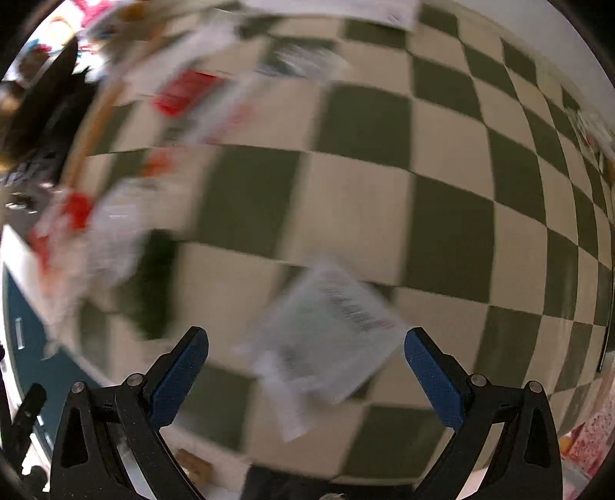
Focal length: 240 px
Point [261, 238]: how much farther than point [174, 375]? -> 5.3 inches
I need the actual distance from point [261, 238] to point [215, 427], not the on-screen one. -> 8.2 inches
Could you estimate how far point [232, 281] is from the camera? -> 8.1 inches
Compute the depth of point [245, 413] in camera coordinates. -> 7.6 inches
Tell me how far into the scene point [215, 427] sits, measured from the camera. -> 7.7 inches
